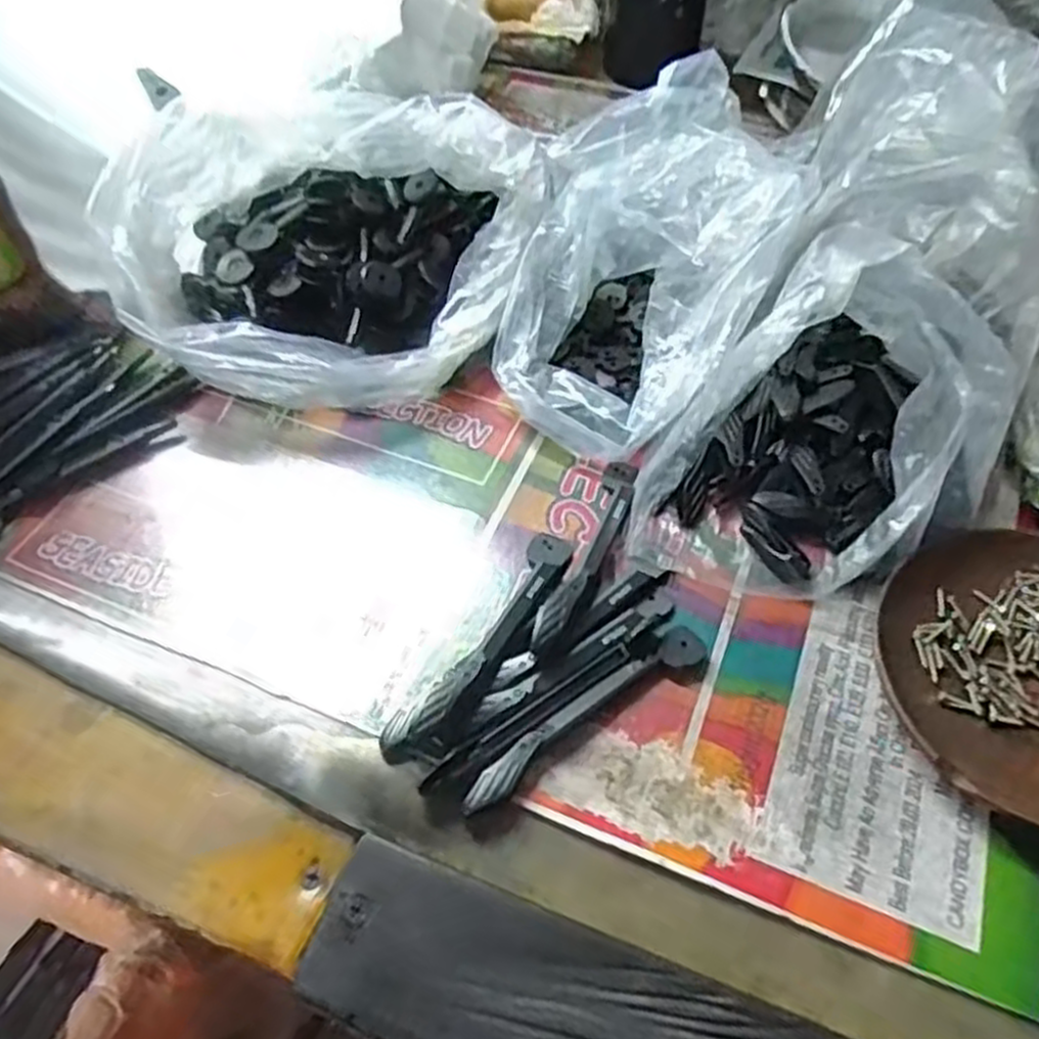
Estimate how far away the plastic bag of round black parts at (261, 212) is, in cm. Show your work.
Opposite edges: (87, 209), (543, 209)
Real span ≈ 21.5 cm
Span in pixels = 543 - 87 = 456 px
Focal length ≈ 800 px
Distance from the camera = focal length × real span / span in pixels = 800 × 21.5 / 456 = 37.7 cm
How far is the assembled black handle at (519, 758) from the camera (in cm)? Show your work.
Opposite edges: (460, 806), (700, 639)
Real span ≈ 10.5 cm
Span in pixels = √((700 - 460)² + (806 - 639)²) = 292 px
Distance from the camera = focal length × real span / span in pixels = 800 × 10.5 / 292 = 28.8 cm
